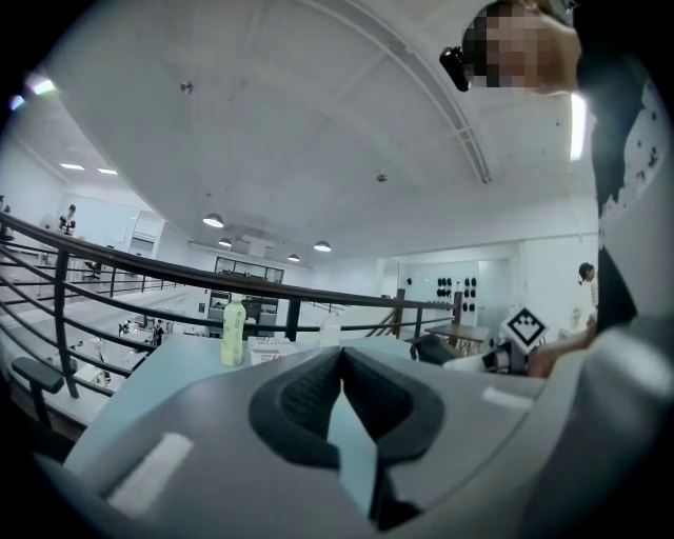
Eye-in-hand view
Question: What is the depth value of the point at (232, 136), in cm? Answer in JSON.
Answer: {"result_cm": 214.1}

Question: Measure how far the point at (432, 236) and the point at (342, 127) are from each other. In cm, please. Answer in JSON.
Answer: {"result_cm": 290.9}

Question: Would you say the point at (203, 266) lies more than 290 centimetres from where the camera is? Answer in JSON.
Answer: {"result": true}

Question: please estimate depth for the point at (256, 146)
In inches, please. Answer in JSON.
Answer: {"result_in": 99.9}

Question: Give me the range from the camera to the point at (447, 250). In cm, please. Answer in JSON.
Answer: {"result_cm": 311.6}

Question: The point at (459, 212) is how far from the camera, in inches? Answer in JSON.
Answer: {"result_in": 113.7}

